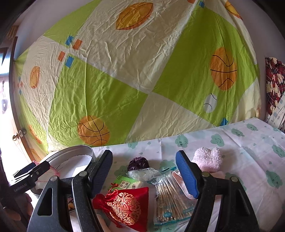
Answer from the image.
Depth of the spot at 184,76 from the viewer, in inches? about 12.6 inches
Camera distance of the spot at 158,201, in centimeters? about 15.6 centimeters
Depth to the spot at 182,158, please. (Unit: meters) about 0.098 meters
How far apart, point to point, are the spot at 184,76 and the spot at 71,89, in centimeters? about 40.9 centimeters
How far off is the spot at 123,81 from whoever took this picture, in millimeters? about 322 millimeters
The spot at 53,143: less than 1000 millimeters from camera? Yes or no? yes
